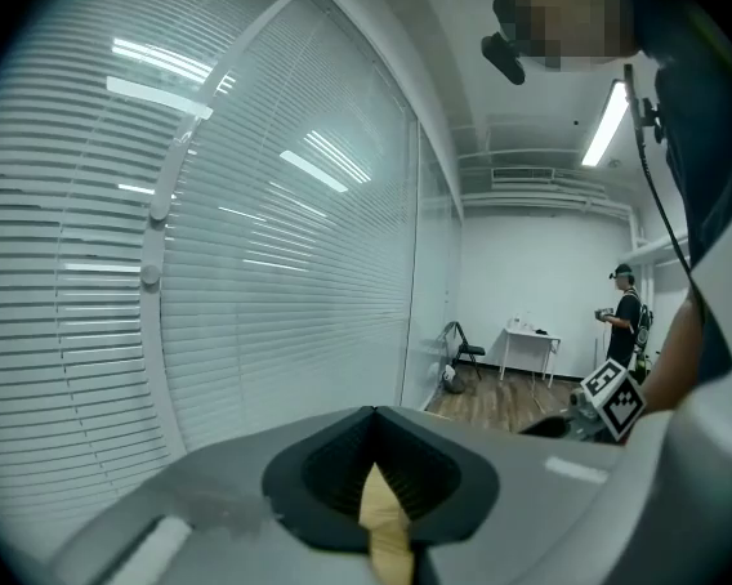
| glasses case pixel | no glasses case in this image |
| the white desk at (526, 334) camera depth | 2.34 m |
